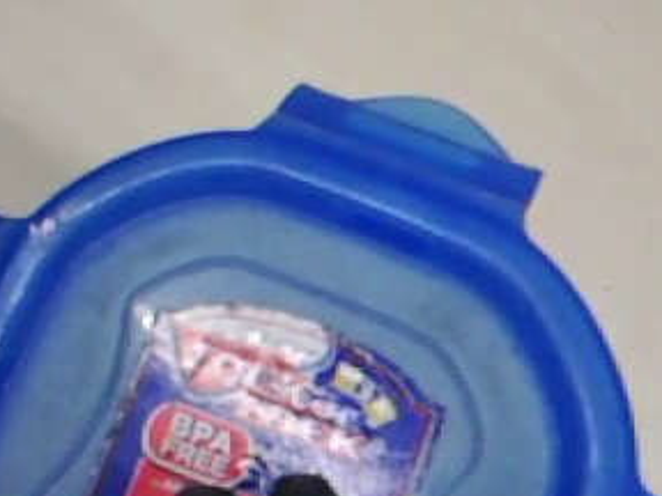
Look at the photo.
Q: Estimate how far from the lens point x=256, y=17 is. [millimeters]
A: 329 millimeters
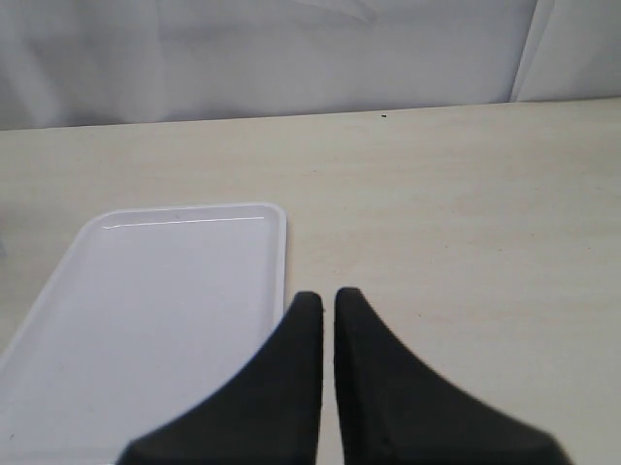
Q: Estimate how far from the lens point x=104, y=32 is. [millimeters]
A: 616 millimeters
